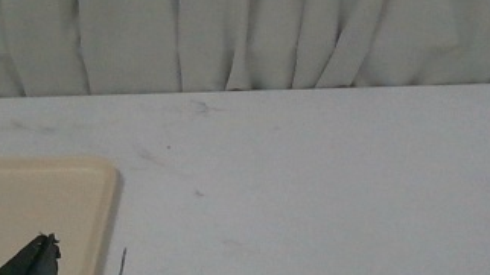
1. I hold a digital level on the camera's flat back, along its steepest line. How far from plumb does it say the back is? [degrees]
34
